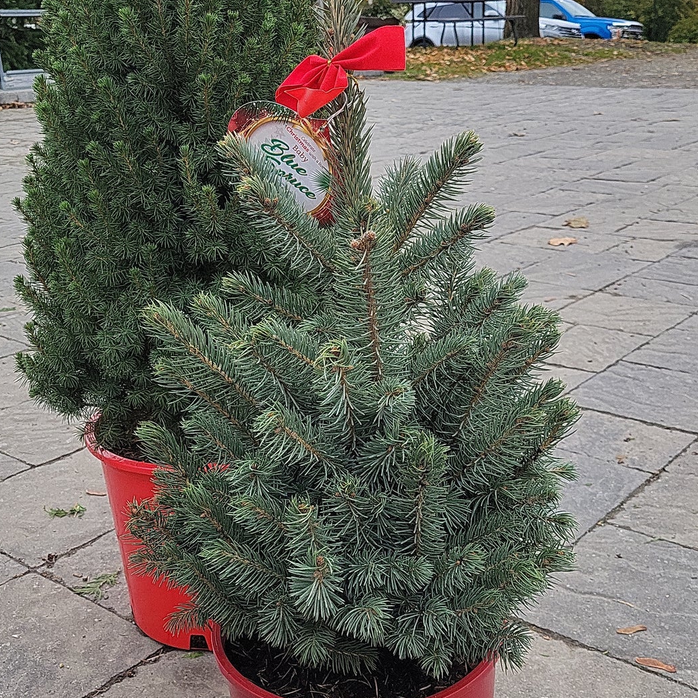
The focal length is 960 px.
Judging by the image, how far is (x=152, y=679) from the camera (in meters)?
2.46

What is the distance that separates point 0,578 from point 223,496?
1.57 metres

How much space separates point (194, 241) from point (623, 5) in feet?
103

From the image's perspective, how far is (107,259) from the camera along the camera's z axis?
219cm

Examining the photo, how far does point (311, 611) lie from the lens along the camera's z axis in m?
1.50

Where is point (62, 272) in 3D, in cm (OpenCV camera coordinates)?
(-67, -18, 227)

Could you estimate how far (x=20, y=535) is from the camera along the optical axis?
10.4 feet

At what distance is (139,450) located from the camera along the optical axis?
2.46 meters

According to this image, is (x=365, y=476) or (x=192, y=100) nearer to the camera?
(x=365, y=476)

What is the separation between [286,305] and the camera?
5.68 feet

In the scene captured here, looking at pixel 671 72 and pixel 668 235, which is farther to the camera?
pixel 671 72

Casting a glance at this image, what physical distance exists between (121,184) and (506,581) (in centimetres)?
122

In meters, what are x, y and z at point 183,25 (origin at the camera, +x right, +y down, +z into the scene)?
(-0.35, -0.69, 2.07)

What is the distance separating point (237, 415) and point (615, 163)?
7585mm

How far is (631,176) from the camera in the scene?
8.05 metres

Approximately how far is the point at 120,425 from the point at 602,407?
2203 mm

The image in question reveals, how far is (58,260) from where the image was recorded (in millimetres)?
2272

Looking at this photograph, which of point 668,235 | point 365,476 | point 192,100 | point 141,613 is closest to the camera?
point 365,476

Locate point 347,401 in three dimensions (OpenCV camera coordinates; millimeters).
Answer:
(-1, 82, 1480)

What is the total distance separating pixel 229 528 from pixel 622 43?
19.5 m

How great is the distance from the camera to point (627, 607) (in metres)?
2.67

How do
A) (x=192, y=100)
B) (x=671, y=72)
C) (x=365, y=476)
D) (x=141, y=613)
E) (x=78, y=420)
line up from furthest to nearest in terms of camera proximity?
(x=671, y=72), (x=78, y=420), (x=141, y=613), (x=192, y=100), (x=365, y=476)
